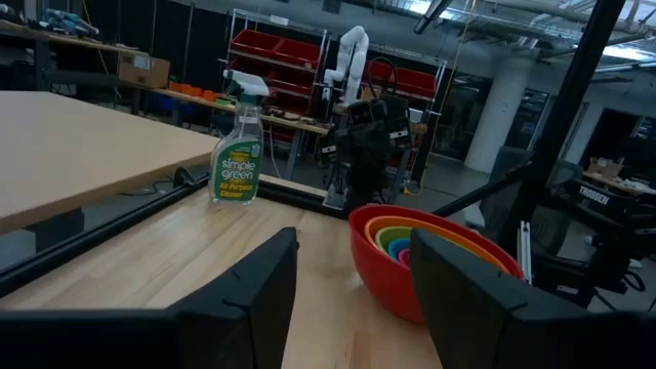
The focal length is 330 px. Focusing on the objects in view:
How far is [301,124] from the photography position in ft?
8.880

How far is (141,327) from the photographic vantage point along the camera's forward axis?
0.034 metres

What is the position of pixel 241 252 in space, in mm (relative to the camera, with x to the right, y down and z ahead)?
(-148, 108, 553)

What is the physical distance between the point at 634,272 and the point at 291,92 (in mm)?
3195

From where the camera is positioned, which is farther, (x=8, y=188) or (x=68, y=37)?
(x=68, y=37)

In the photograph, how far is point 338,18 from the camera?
484.7cm

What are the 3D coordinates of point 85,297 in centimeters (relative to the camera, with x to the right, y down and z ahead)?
(-28.3, 12.8, 38.0)

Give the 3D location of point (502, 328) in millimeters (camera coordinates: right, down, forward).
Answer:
(32, 26, 61)

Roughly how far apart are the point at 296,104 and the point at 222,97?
0.897 metres

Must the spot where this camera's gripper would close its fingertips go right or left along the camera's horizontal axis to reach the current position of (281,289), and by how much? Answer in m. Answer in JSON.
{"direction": "left", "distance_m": 0.022}

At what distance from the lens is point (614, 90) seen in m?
4.671

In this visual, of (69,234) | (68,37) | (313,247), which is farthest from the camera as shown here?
(68,37)

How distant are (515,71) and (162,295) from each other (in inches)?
229.24

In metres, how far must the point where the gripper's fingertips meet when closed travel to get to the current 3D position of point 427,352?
0.393

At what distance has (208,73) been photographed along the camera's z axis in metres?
3.693

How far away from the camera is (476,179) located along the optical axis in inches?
201.75

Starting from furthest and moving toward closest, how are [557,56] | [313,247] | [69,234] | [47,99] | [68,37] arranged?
[557,56]
[68,37]
[47,99]
[313,247]
[69,234]

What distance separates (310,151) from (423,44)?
2622 millimetres

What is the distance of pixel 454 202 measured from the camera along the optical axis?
2.509 feet

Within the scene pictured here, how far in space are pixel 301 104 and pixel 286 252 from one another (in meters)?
3.622

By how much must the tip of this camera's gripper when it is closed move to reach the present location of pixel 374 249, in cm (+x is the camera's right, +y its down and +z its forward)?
(4.9, 6.3, 33.0)

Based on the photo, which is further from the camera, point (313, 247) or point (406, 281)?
point (313, 247)

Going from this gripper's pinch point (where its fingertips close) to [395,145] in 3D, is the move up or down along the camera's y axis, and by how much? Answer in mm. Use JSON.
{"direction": "up", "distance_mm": 97}

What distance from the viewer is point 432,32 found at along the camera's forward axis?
4856 millimetres

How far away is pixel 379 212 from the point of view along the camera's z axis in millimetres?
594

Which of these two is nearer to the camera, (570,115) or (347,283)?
(347,283)

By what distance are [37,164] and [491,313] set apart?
0.778 meters
